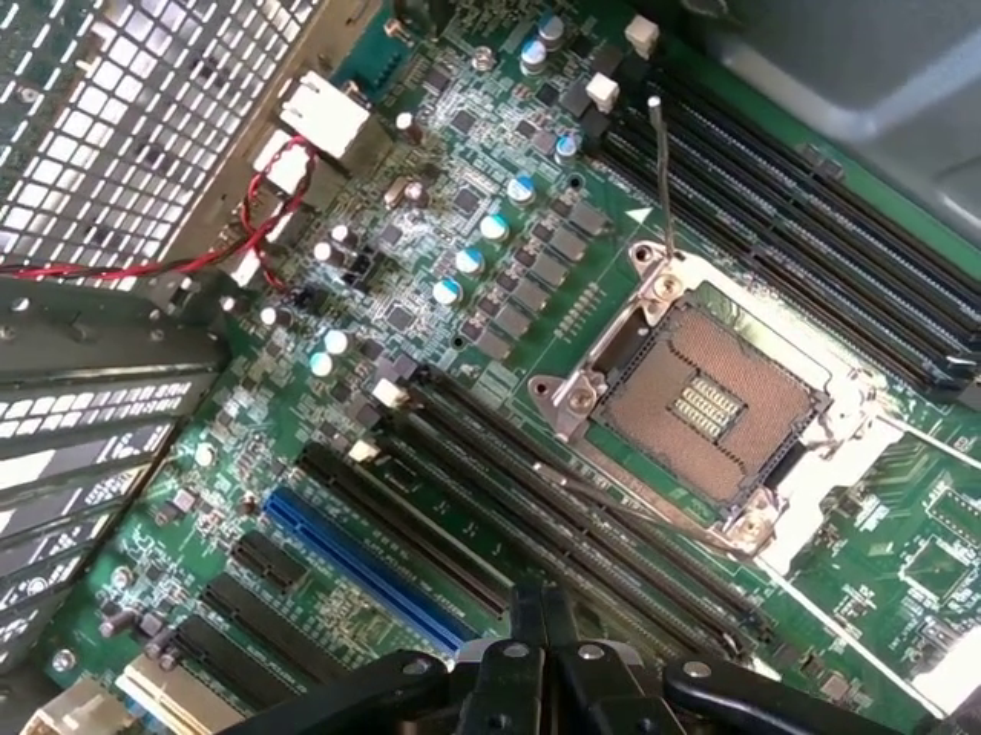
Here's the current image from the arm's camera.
Question: Suppose you trimmed away the right half of the picture. Would most of the chip socket remain?
Options: yes | no
Answer: no

Question: Which half of the photo could be discarded by mistake without losing the chip socket, left or right?
Options: left | right
Answer: left

